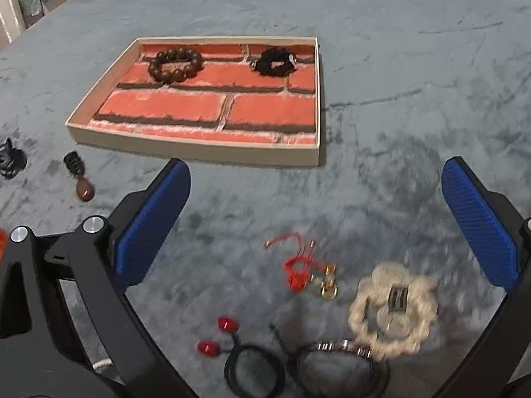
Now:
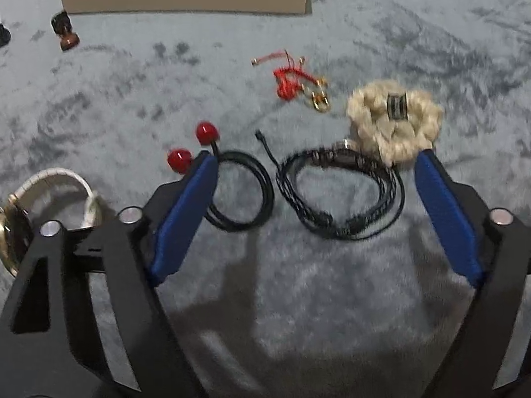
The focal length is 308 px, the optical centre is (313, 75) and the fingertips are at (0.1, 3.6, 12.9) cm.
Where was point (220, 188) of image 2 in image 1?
[242, 369]
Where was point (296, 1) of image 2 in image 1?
[309, 156]
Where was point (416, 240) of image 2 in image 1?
out of view
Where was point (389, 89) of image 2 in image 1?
[394, 278]
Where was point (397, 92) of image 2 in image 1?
[401, 282]
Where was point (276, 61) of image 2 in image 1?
[287, 244]
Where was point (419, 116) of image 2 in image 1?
[414, 319]
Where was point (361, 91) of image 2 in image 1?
[365, 290]
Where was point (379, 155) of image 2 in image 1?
[372, 353]
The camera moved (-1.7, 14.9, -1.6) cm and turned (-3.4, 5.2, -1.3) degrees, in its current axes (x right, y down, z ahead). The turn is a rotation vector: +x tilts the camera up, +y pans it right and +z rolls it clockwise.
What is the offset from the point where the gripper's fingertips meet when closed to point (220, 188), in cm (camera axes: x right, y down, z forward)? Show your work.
In image 1: (242, 369)
Lens distortion: too large to triangulate
Depth by eye ≈ 17.2 cm
Right of the camera ≈ -5.6 cm
Down from the camera ≈ 6.9 cm
Offset = (right, down, depth) − fingertips = (-5.6, 6.9, 17.2) − (0.1, 3.6, 12.9) = (-5.7, 3.3, 4.3) cm
Between the fingers? no
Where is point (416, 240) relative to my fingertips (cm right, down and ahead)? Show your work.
In image 1: out of view, so can't triangulate
Depth by eye ≈ 14.7 cm
Right of the camera ≈ 5.7 cm
Down from the camera ≈ 9.3 cm
Offset = (right, down, depth) − fingertips = (5.7, 9.3, 14.7) − (0.1, 3.6, 12.9) = (5.6, 5.7, 1.8) cm
Between the fingers? no
